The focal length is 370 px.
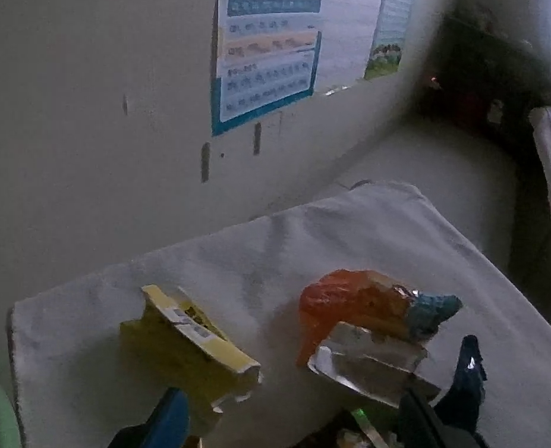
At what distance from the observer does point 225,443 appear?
0.737ft

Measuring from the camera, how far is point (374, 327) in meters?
0.275

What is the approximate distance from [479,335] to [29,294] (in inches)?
23.78

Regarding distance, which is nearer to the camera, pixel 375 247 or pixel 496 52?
pixel 375 247

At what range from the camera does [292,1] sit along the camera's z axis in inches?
27.96

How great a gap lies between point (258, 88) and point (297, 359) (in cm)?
64.3

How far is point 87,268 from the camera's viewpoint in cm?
56.0

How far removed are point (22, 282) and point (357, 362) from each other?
1.580 ft

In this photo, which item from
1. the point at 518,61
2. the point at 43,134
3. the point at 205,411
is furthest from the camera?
the point at 518,61

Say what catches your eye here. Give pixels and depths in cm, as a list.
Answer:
- poster [271, 15]: 68.0 cm
- dark blue wrapper [467, 384]: 22.5 cm
- silver foil-lined wrapper [366, 369]: 23.9 cm
- torn yellow carton [191, 357]: 24.3 cm

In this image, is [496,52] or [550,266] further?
[496,52]

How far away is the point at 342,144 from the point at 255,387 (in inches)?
46.26

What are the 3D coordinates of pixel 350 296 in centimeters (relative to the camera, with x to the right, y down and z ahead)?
(6.3, 6.0, 29.9)

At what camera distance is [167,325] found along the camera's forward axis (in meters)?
0.263

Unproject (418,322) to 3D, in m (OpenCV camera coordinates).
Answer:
(0.114, 0.075, 0.269)

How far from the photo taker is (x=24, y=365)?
24.9cm

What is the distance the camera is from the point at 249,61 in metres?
0.701

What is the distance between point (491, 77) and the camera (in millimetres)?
1995
